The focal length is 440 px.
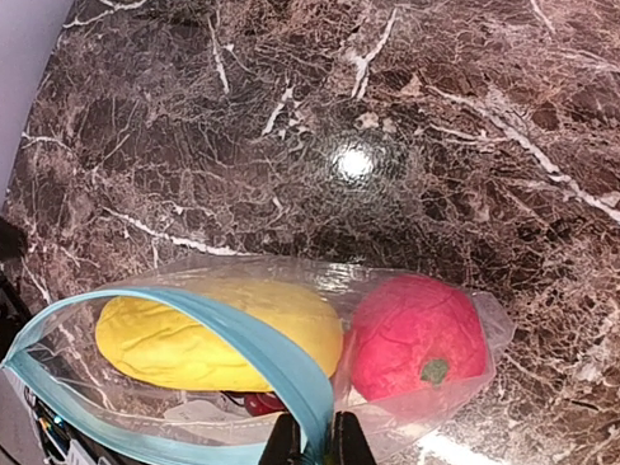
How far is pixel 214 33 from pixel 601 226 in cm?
32.6

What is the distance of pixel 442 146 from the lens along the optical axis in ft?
0.807

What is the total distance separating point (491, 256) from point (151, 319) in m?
0.178

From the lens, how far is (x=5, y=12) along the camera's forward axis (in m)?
0.448

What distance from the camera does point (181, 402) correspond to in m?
0.169

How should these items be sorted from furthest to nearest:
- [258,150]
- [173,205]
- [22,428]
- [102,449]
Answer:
[22,428], [102,449], [173,205], [258,150]

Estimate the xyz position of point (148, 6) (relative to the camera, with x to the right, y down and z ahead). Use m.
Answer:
(-0.172, -0.234, 0.393)

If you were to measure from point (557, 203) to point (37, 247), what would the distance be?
529 millimetres

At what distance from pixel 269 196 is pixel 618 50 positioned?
0.247 m

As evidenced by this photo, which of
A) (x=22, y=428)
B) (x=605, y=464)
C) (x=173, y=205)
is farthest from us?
(x=22, y=428)

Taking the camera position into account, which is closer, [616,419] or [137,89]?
[616,419]

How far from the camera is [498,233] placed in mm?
228

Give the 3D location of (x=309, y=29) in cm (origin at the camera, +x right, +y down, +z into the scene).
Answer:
(-0.1, -14.8, 29.5)

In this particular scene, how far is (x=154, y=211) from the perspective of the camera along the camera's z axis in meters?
0.356

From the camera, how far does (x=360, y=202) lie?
0.883ft

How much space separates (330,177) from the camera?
279 mm

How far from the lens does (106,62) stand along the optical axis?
1.372 feet

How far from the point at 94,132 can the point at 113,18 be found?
0.140 metres

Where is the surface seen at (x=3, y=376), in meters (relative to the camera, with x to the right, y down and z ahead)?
(-0.443, 0.214, 0.501)

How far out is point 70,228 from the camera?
42.1 cm

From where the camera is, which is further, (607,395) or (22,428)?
(22,428)

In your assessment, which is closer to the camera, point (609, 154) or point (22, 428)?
point (609, 154)

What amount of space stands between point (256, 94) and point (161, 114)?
10.3cm
